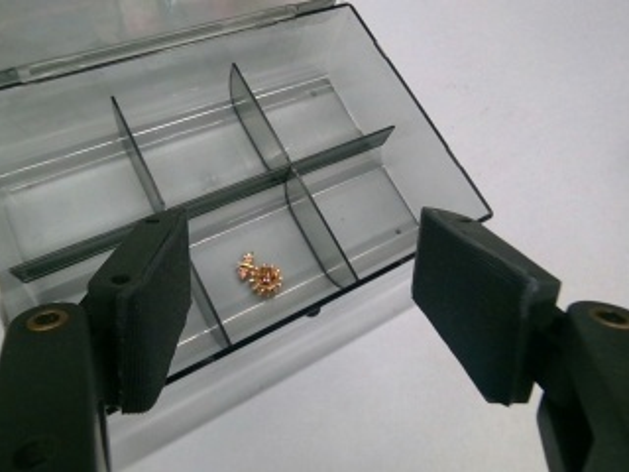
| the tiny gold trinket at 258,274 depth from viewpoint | 19cm |
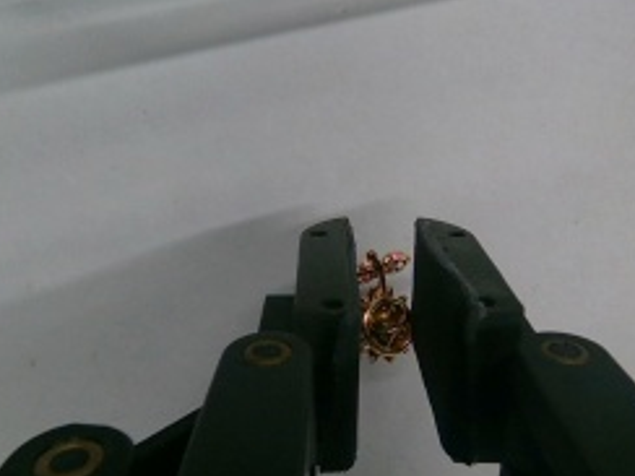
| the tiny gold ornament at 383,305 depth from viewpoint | 10cm |
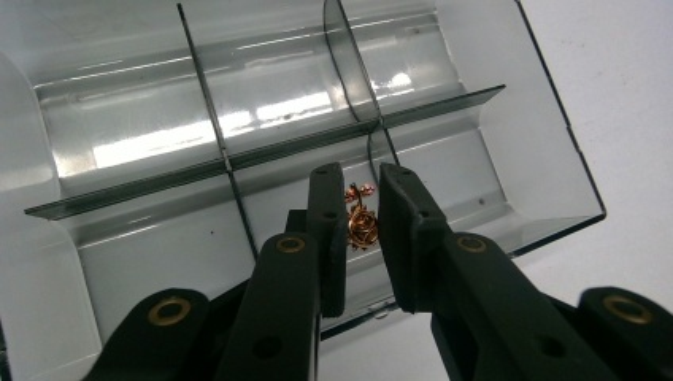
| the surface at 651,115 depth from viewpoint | 19cm |
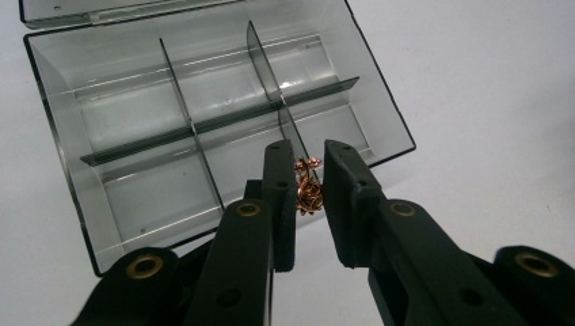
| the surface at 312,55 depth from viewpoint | 23cm |
